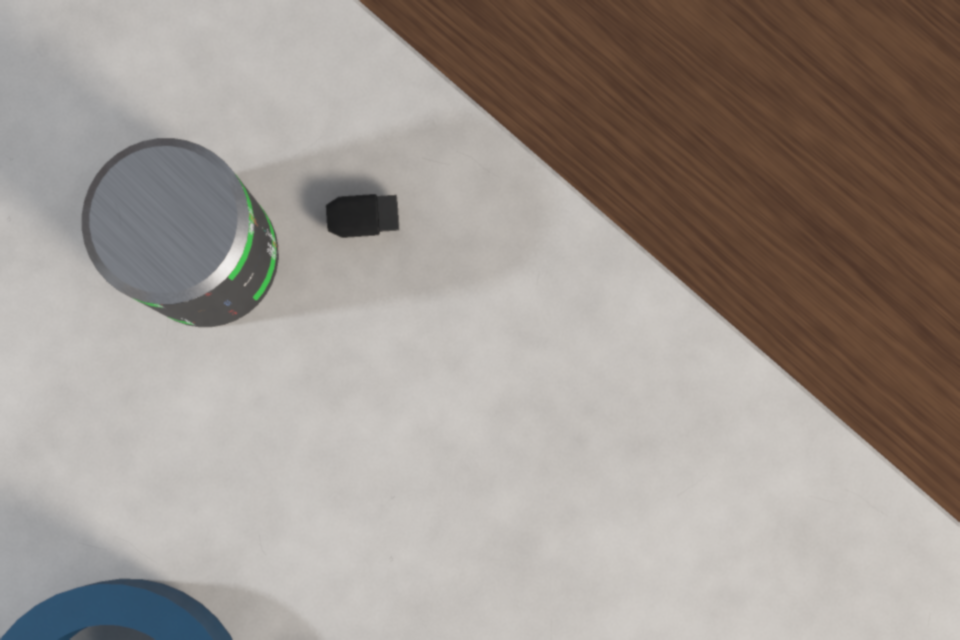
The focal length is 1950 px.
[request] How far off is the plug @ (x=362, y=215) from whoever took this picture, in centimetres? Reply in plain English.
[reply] About 87 cm.
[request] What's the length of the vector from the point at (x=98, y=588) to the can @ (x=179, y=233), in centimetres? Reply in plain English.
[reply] Somewhere around 17 cm.
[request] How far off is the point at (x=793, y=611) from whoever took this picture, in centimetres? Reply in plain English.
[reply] About 87 cm.
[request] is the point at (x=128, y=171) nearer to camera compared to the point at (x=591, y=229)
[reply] Yes.
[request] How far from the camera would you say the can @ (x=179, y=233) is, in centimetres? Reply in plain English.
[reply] Approximately 76 cm.
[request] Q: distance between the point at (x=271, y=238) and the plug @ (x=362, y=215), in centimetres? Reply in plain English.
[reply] Roughly 5 cm in a straight line.
